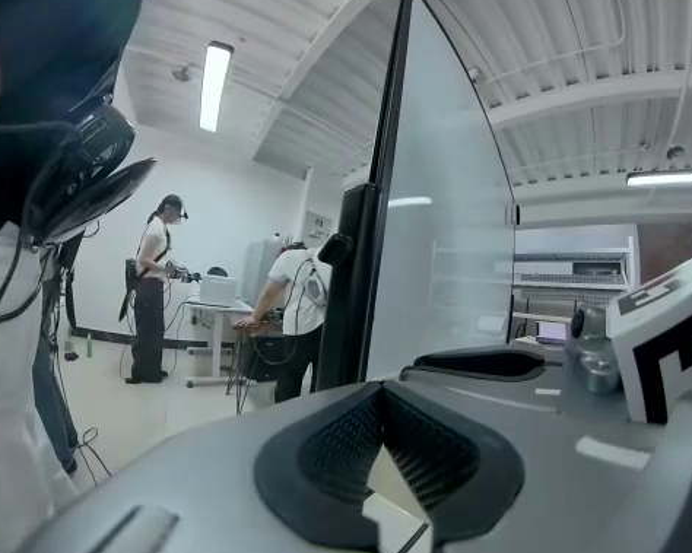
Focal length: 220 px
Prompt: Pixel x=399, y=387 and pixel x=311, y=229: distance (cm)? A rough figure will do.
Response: 340 cm

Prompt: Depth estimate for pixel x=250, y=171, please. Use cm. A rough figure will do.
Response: 299 cm

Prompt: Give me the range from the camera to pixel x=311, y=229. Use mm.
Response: 3355 mm

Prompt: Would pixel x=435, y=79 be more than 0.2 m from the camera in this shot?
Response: Yes

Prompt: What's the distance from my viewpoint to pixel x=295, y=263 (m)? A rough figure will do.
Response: 1.38 m

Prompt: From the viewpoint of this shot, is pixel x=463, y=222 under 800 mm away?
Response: Yes

